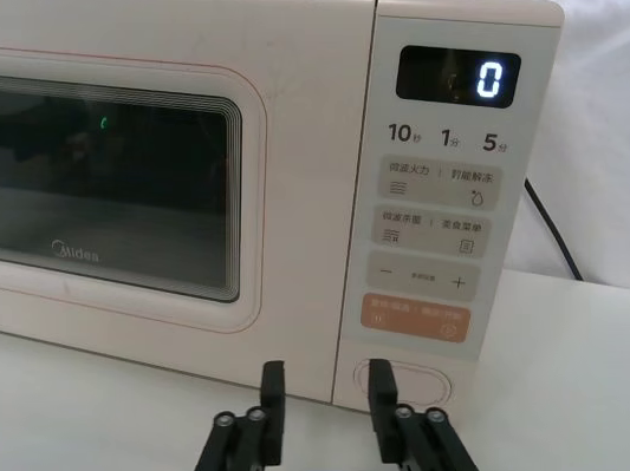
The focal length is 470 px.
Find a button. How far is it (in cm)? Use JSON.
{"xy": [408, 385], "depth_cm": 28.0}
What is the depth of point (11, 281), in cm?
32.2
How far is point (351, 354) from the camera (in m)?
0.28
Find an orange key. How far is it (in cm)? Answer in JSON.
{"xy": [415, 319], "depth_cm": 26.3}
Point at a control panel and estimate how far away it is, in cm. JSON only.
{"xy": [446, 213], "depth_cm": 23.7}
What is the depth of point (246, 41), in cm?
22.8
